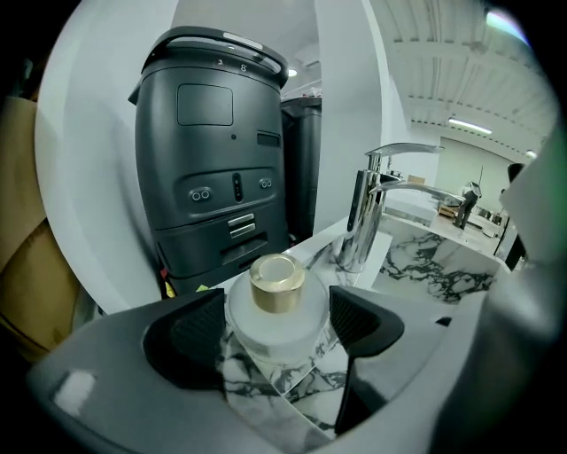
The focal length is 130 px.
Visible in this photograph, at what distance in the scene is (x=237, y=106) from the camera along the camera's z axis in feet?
1.037

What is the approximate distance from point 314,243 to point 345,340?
0.147m

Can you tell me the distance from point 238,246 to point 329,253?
385 mm

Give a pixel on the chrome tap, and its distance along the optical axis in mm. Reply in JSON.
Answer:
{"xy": [361, 213], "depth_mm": 162}

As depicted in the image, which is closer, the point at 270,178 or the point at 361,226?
the point at 361,226

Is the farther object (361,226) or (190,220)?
(190,220)

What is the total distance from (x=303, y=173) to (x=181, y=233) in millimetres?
690

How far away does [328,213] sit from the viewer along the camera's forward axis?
589mm

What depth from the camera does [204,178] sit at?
0.334 meters

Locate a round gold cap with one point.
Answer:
(276,301)

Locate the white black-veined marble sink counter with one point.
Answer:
[433, 265]

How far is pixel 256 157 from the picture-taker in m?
0.425

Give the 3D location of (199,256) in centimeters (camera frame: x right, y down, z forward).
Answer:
(-27.7, 10.6, 39.6)

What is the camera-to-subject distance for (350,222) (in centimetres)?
17.9

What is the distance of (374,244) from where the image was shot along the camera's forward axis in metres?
0.264

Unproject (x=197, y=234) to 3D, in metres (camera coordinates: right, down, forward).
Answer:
(-0.264, 0.030, 0.369)

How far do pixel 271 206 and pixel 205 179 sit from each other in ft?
0.900

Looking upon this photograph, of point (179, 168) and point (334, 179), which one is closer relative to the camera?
point (179, 168)

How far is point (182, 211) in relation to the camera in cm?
32.6

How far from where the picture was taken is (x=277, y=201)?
1.854 ft
